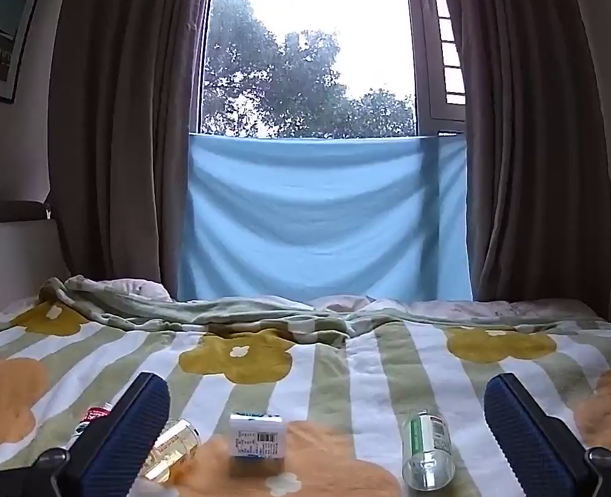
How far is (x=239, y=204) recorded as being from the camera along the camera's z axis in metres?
1.37

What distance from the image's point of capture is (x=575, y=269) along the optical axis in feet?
3.58

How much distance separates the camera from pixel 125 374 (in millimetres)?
645

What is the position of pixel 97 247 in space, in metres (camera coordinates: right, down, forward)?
(-0.781, -0.012, 1.251)

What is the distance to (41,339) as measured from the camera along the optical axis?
67.5cm

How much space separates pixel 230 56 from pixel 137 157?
562 mm

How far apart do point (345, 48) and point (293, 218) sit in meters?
0.71

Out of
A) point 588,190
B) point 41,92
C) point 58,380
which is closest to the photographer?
point 58,380

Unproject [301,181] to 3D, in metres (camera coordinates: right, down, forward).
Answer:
(-0.014, -0.244, 1.356)

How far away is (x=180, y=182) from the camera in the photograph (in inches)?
49.50

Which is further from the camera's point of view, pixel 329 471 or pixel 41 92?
pixel 41 92

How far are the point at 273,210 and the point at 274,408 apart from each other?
2.920 ft

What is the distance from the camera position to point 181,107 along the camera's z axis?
1197mm

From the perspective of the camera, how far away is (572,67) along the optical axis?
3.329 ft

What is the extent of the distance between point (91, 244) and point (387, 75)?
1.29m

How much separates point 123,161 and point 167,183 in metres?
0.17

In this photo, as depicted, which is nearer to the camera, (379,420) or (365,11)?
(379,420)

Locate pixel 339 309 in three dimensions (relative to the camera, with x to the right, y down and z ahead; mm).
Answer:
(96, 175, 1066)

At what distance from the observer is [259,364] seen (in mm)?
731

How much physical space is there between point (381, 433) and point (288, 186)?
1.01 meters

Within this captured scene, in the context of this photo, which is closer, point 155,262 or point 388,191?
point 155,262

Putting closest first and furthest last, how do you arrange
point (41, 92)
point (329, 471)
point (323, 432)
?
point (329, 471) < point (323, 432) < point (41, 92)

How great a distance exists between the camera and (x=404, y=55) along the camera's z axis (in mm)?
1317
